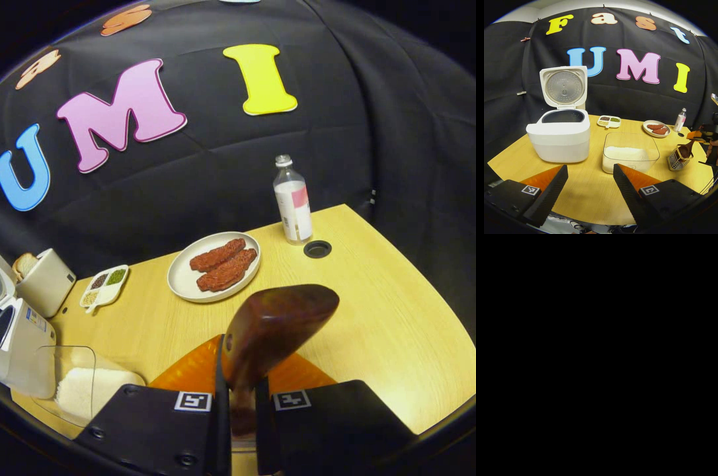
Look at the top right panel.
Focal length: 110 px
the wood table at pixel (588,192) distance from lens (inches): 10
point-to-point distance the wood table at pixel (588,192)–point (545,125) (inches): 11
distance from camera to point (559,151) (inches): 12
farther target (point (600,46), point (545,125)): point (600,46)
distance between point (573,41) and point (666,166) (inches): 46
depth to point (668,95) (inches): 28
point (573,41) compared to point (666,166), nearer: point (666,166)
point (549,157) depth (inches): 13
